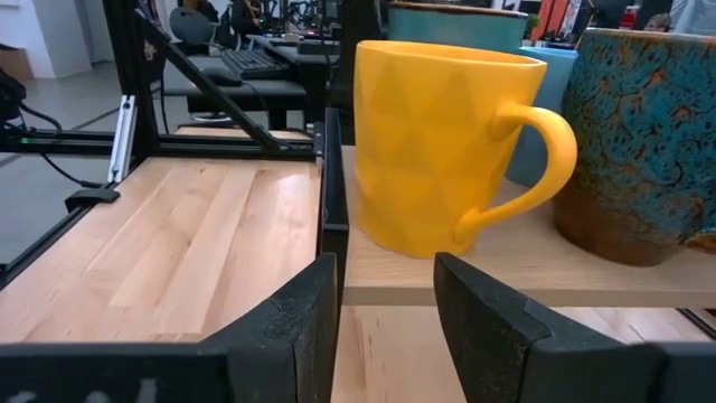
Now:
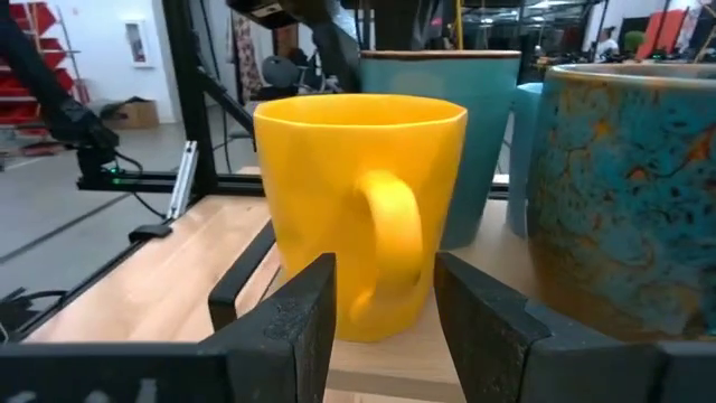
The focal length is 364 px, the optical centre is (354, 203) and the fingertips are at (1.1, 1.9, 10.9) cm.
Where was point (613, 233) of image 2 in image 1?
[653, 159]
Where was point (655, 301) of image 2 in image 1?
[673, 210]
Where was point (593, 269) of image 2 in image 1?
[629, 190]
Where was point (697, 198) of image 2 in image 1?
out of view
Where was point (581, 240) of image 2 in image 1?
[623, 167]
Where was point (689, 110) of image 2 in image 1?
out of view
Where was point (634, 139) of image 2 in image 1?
[684, 84]
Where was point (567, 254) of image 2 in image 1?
[606, 181]
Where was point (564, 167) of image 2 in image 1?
[614, 109]
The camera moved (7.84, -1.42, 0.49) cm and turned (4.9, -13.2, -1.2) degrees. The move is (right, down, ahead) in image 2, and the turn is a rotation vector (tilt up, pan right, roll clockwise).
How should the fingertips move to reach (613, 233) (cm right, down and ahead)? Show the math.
Same point in image 1: (653, 159)
Lens distortion: small
With the camera's turn undone = (653, 159) rotated by (-4.9, 13.2, 1.2) degrees = (828, 192)
Parallax in x = 828 - 613 = 215 px
Pixels from centre = 828 - 354 = 474 px
Depth = (focal length * move right - pixels from centre * move ahead) / parallax = (364 * 7.84 - 474 * 0.49) / 215 = (2853.76 - 232.26) / 215 = 2621.5 / 215 = 12.2 cm
Right of the camera = (x - centre x) * depth / focal length = (613 - 354) * 12.2 / 364 = 8.7 cm
Down from the camera = (y - centre y) * depth / focal length = (233 - 203) * 12.2 / 364 = 1.0 cm
Offset = (right, down, depth) - fingertips = (8.7, 1.0, 12.2) - (1.1, 1.9, 10.9) = (7.6, -0.9, 1.3) cm
Would the fingertips close on that exact spot? no
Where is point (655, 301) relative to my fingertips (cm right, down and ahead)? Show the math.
Same point in image 1: (673, 210)
Lens distortion: small
With the camera's turn undone = (673, 210) rotated by (-4.9, 13.2, 1.2) degrees = (866, 258)
Parallax in x = 866 - 655 = 211 px
Pixels from centre = 866 - 354 = 512 px
Depth = (focal length * move right - pixels from centre * move ahead) / parallax = (364 * 7.84 - 512 * 0.49) / 211 = (2853.76 - 250.88) / 211 = 2602.88 / 211 = 12.3 cm
Right of the camera: about 10.3 cm
Down from the camera: about 3.4 cm
Offset = (right, down, depth) - fingertips = (10.3, 3.4, 12.3) - (1.1, 1.9, 10.9) = (9.2, 1.5, 1.4) cm
Would the fingertips close on that exact spot? no
